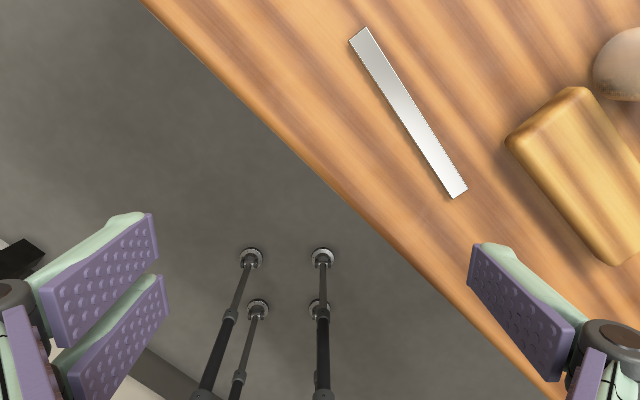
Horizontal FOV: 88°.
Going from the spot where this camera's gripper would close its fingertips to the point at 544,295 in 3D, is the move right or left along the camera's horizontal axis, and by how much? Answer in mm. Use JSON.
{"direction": "right", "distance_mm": 66}

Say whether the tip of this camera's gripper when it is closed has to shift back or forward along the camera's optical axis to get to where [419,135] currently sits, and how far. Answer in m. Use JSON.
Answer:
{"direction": "forward", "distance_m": 0.244}

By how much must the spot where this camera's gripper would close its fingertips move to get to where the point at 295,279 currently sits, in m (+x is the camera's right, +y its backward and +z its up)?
(-0.104, -1.294, -0.318)

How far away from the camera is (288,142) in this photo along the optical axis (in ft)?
1.271

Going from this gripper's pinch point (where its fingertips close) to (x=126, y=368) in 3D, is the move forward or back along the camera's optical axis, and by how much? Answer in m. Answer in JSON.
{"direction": "back", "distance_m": 0.024}

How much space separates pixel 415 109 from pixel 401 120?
1.9cm

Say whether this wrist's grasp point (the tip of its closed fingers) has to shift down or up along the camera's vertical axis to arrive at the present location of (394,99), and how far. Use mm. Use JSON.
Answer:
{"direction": "up", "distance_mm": 135}

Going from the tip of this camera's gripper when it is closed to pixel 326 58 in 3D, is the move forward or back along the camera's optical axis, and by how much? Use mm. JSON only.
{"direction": "forward", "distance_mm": 224}

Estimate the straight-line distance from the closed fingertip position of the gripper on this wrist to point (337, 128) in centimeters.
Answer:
27.1

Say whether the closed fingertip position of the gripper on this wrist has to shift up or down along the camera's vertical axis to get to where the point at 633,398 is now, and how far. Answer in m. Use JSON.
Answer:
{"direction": "down", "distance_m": 0.017}

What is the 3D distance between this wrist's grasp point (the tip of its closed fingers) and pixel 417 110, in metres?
0.287

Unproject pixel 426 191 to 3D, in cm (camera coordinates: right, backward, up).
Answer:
(13.0, -40.4, 1.0)

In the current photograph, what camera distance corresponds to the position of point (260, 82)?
36.2 centimetres

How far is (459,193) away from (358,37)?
212mm

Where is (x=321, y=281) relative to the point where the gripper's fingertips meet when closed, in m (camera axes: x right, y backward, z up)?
(0.007, -1.065, -0.270)

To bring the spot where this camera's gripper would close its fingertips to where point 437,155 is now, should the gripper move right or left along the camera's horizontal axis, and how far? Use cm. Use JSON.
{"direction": "right", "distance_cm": 13.7}

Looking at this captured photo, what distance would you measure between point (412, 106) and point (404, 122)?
19mm

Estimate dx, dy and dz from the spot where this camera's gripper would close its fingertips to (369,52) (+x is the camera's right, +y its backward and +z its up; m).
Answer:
(0.053, -0.215, 0.179)

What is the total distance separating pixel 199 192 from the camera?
1.293 m

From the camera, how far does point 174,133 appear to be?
1.218 meters
